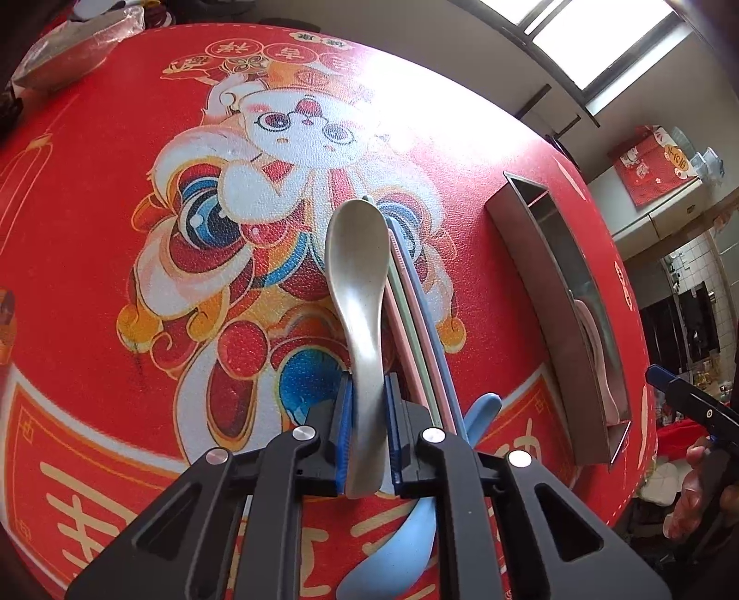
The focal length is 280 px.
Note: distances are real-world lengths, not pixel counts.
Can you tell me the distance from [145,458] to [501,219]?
11.84 inches

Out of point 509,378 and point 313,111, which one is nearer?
point 509,378

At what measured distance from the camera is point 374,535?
0.358 ft

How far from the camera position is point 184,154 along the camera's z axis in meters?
0.138

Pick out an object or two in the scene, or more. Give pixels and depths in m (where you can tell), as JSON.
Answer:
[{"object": "tray", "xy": [522, 258], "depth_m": 0.219}, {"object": "blue spoon", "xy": [415, 526], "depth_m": 0.110}, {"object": "red printed mat", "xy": [115, 230]}, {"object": "beige spoon", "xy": [355, 258], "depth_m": 0.138}]

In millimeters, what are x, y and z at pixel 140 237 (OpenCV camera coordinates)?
(-121, -37, 113)

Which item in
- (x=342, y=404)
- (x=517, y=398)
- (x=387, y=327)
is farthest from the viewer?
(x=517, y=398)

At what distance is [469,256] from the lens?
0.670ft

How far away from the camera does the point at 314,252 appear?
152 millimetres

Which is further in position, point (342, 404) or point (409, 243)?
point (409, 243)

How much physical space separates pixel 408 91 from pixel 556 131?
5.128 feet

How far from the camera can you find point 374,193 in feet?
0.615

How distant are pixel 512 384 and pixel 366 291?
0.420ft

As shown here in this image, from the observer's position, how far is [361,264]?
13.8 centimetres

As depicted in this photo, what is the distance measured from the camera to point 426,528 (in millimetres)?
110

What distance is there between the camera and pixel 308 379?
0.128 meters

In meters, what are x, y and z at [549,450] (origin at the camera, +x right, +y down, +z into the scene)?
(0.148, 0.117, 0.174)

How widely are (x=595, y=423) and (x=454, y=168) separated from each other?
267 millimetres
